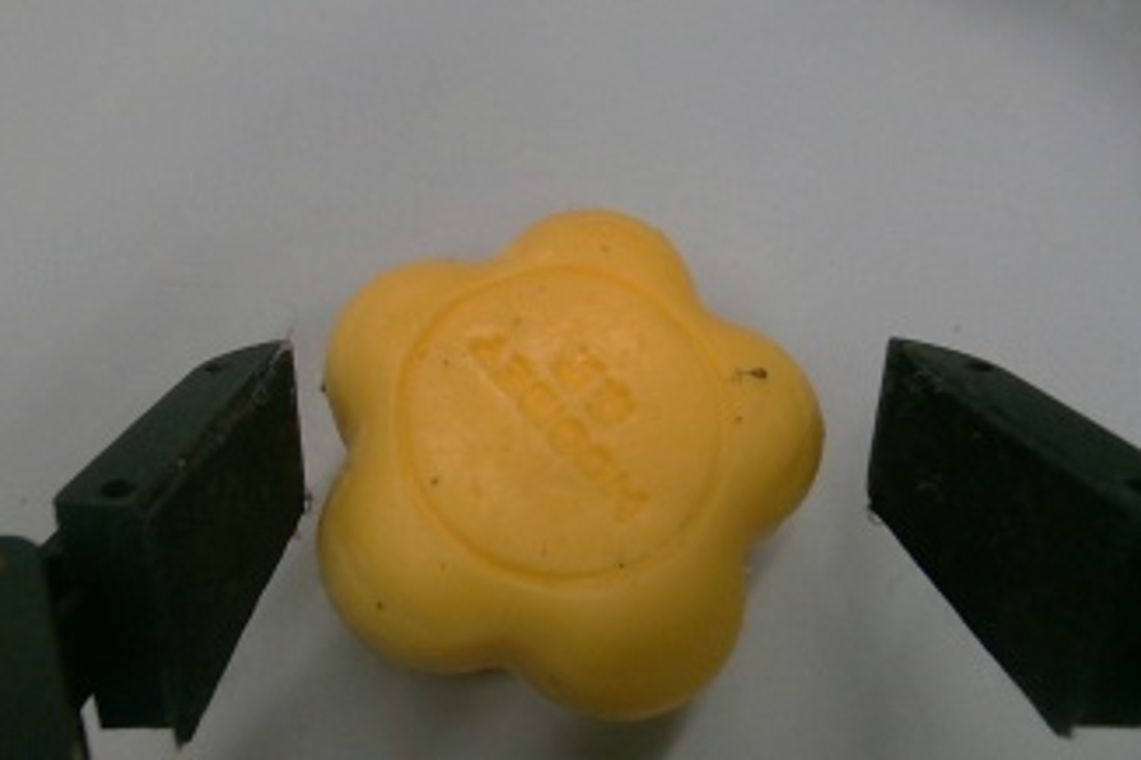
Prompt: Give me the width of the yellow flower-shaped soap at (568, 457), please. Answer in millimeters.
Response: 58 mm

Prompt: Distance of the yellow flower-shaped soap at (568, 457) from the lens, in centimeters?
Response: 8.5 cm

